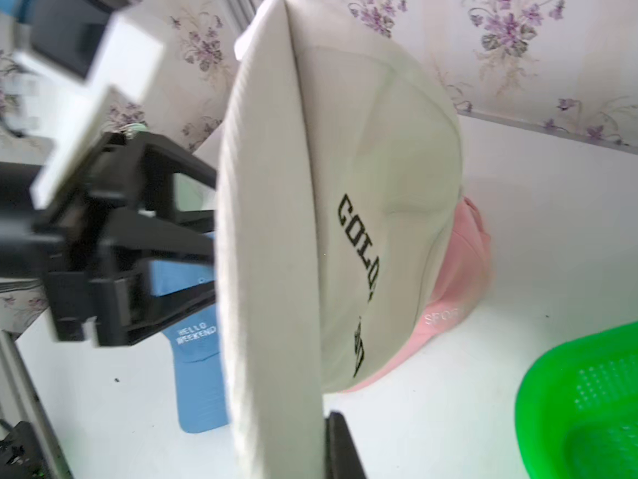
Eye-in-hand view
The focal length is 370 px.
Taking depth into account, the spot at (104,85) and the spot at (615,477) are 44.6 cm apart.
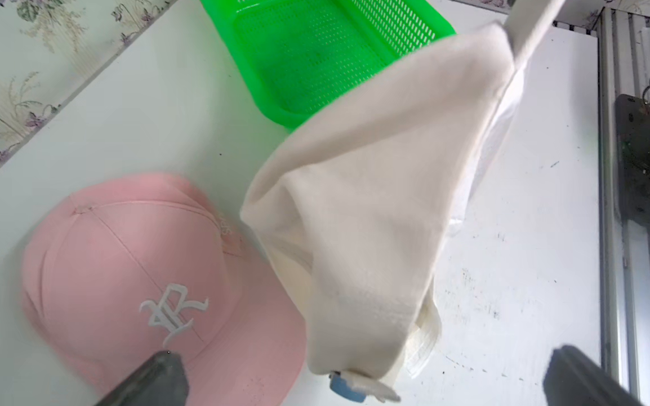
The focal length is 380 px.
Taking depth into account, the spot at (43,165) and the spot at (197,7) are 32.4 cm apart.
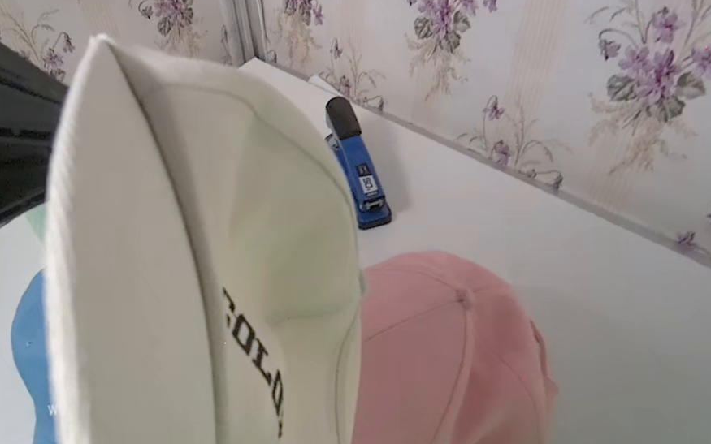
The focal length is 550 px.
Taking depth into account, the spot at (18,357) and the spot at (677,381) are 51.0 cm apart.
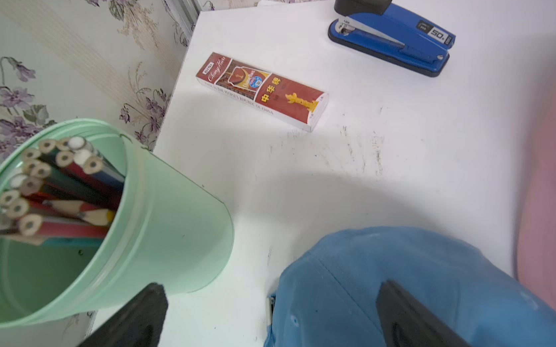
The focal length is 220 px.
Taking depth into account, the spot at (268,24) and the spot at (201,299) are 37.9 cm apart.
